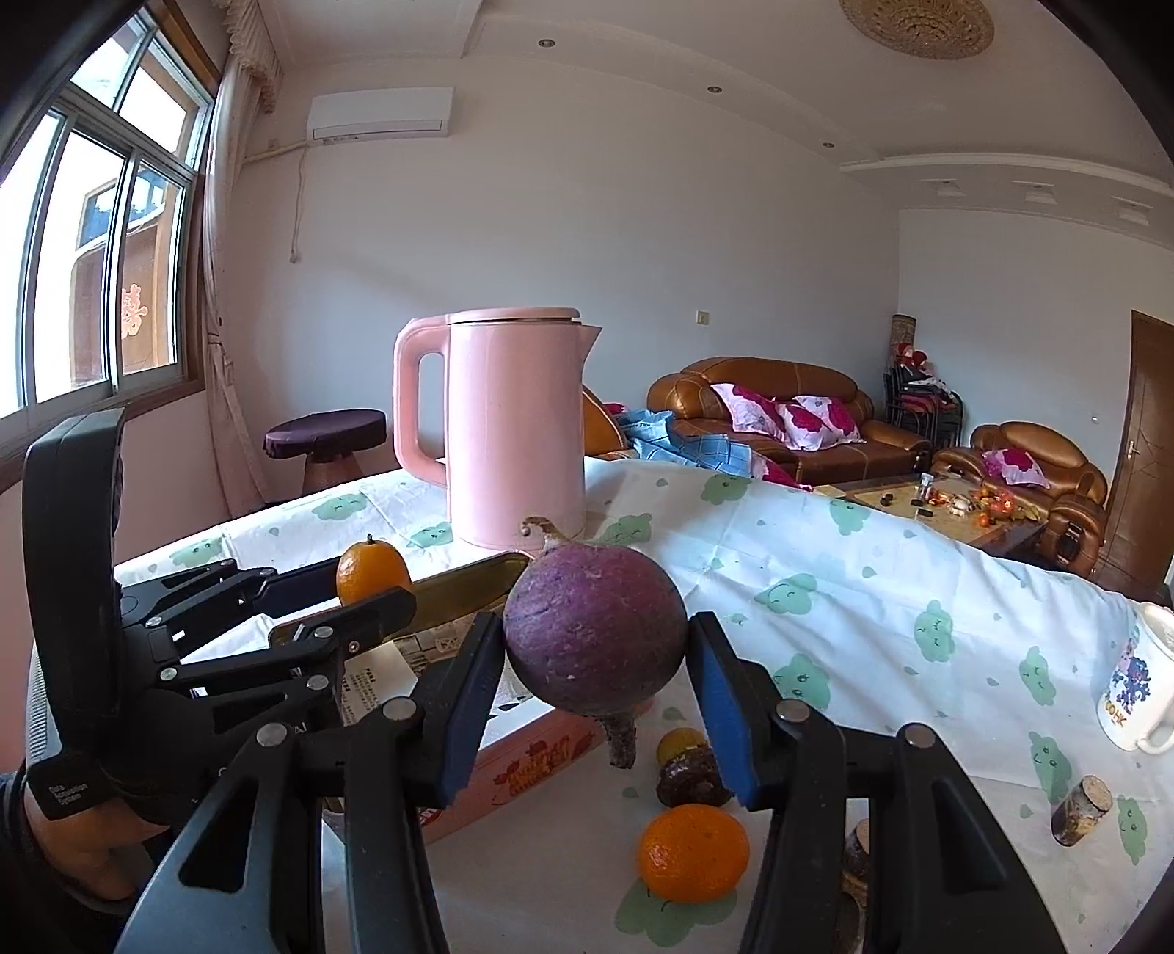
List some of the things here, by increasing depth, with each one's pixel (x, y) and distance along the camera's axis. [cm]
1. orange tangerine: [690, 853]; 13.2 cm
2. dark brown mushroom: [693, 776]; 17.2 cm
3. cardboard box: [544, 740]; 18.9 cm
4. pink electric kettle: [514, 438]; 37.7 cm
5. brown leather armchair: [603, 439]; 133.9 cm
6. pink floral pillow: [764, 468]; 158.7 cm
7. purple round stool: [329, 441]; 166.9 cm
8. pink floral pillow: [750, 412]; 232.6 cm
9. pink floral pillow: [805, 431]; 243.4 cm
10. brown leather sofa: [888, 450]; 261.4 cm
11. pink floral pillow: [833, 414]; 268.7 cm

